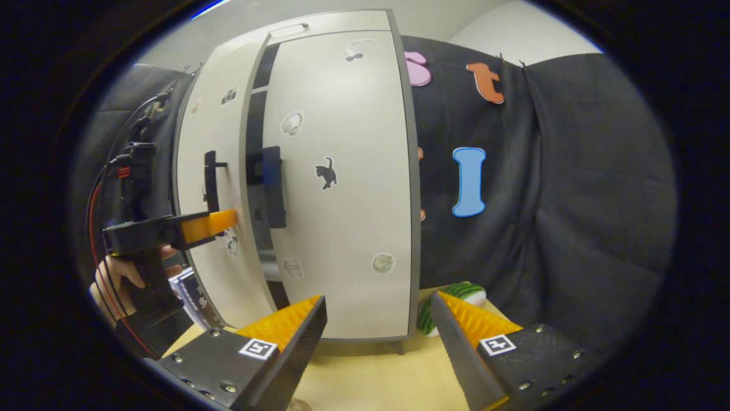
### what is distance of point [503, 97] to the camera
623mm

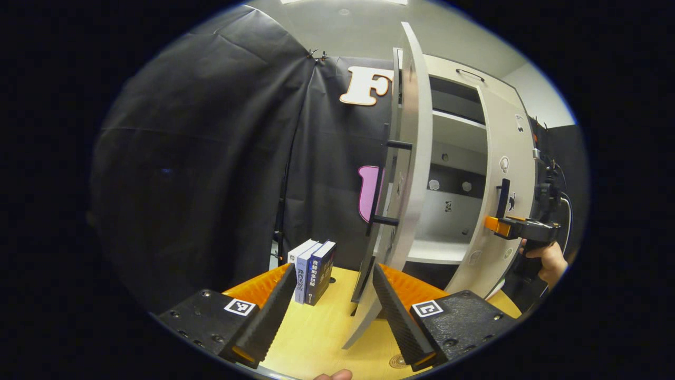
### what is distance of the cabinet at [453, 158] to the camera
568mm

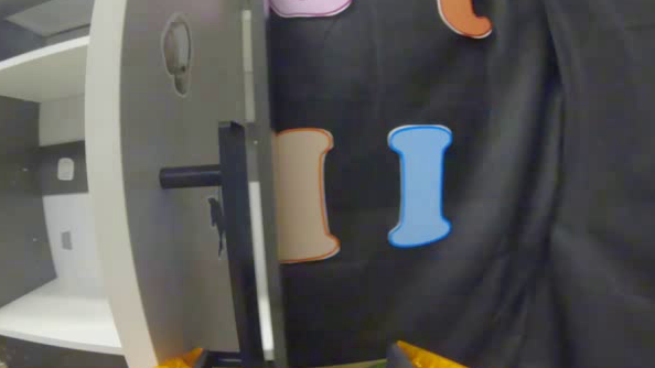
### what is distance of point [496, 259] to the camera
808mm

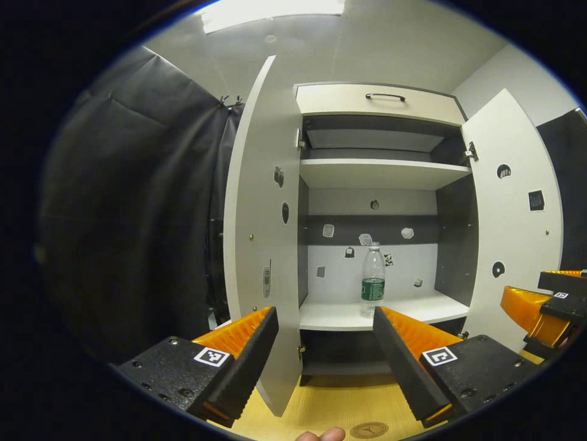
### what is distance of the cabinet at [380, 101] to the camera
407mm

